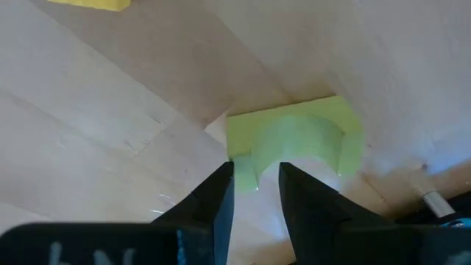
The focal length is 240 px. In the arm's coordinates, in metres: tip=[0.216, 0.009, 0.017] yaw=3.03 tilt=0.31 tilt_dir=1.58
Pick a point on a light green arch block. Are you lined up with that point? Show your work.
Light green arch block: at (295, 143)
Spot straight below the gripper: (258, 168)
Error right in the image ≈ 0.023 m
Error up in the image ≈ -0.002 m
Image right, in the arm's axes = (cos(yaw), sin(yaw)) = (cos(3.03), sin(3.03)) = (-0.994, 0.111)
Image up, in the arm's axes = (-sin(yaw), cos(yaw)) = (-0.111, -0.994)
Move = error right × image right + error up × image up = 0.023 × (-0.994, 0.111) + (-0.002) × (-0.111, -0.994) = (-0.023, 0.005) m
New position = tip + move = (0.216, 0.009) + (-0.023, 0.005) = (0.193, 0.014) m
Length of the move = √((-0.023)² + 0.005²) = 0.024 m
Lined up (within 0.02 m)? 0.024 ≥ 0.02, so no
